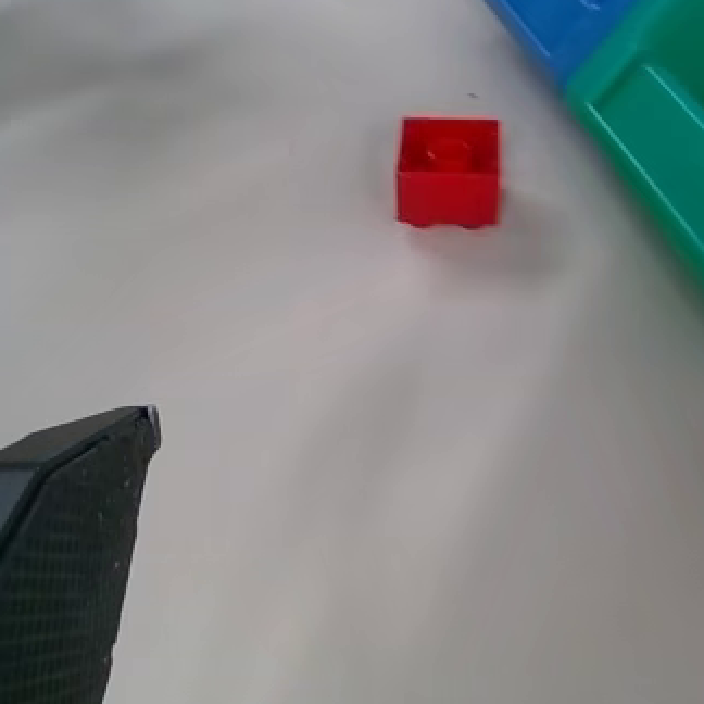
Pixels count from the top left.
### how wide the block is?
3.3 cm, roughly.

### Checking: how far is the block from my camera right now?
26.4 cm, roughly.

